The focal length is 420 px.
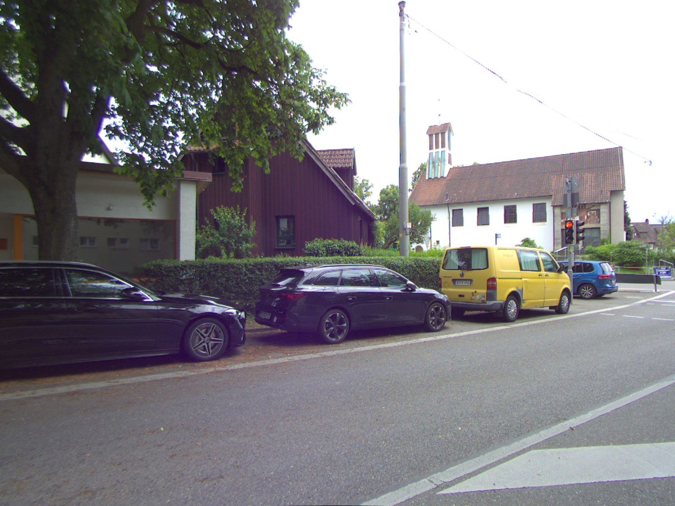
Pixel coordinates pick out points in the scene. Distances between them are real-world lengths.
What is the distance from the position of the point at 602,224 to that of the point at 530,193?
329 inches

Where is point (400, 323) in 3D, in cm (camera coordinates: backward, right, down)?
(-985, 151, 162)

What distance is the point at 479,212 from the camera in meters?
53.5

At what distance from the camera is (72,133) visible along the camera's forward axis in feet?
25.8

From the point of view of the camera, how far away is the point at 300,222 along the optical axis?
17.9m

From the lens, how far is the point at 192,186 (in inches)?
541

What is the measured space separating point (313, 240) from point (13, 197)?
937cm

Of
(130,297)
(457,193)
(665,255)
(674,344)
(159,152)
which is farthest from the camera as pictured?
(457,193)

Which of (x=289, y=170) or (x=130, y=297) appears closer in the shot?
(x=130, y=297)

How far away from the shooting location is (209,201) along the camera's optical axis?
17.3 metres

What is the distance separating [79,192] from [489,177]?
169 feet

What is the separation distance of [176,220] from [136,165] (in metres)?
4.42

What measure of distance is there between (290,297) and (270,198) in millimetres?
11276

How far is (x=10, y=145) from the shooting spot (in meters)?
8.28

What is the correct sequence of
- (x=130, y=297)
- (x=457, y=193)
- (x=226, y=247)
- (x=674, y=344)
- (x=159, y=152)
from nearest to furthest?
(x=130, y=297) < (x=674, y=344) < (x=159, y=152) < (x=226, y=247) < (x=457, y=193)

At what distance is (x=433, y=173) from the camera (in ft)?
199

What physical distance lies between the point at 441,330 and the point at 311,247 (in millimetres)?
8081

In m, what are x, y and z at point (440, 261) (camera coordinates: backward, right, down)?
(-11.61, 2.87, 0.24)

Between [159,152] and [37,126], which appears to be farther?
[159,152]

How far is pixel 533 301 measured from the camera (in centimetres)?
1154

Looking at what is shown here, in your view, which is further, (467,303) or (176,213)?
(176,213)

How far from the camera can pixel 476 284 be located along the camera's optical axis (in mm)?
10632

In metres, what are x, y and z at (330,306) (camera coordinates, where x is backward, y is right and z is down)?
(-7.86, -0.13, 0.97)
